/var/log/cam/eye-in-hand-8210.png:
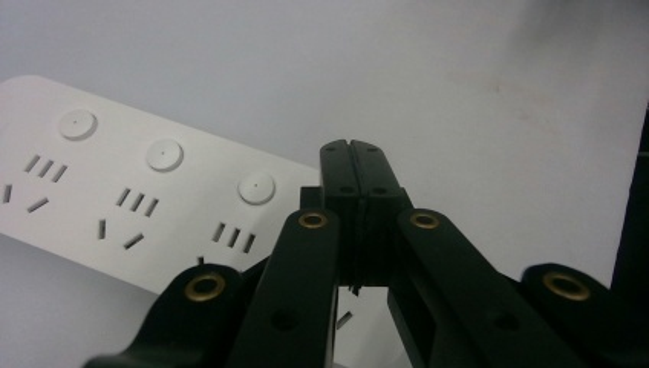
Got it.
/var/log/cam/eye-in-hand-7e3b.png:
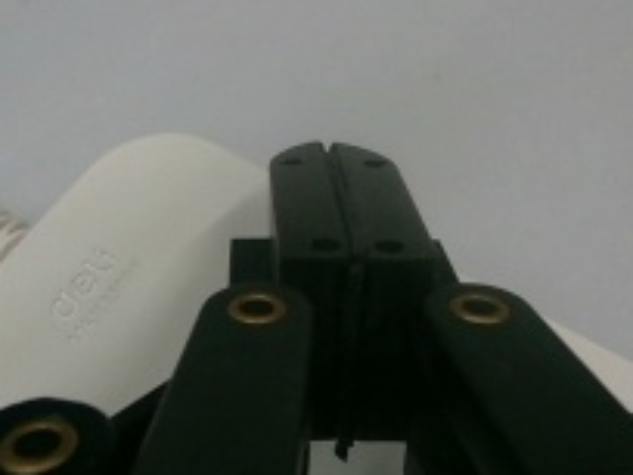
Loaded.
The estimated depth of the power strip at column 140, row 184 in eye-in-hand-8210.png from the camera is 138mm.
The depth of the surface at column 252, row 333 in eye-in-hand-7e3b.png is 73mm.
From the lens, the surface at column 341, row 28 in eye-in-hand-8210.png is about 220mm away.
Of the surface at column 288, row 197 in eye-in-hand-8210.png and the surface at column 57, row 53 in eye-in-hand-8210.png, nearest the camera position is the surface at column 288, row 197 in eye-in-hand-8210.png.
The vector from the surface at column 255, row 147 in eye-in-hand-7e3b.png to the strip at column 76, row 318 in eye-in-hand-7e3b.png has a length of 69mm.
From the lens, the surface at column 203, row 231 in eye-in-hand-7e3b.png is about 113mm away.
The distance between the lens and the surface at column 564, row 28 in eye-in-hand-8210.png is 231mm.
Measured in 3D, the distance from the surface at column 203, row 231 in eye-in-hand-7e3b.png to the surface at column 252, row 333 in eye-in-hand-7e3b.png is 43mm.
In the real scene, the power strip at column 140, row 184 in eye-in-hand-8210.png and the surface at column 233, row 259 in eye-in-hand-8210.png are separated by 52mm, point to point.
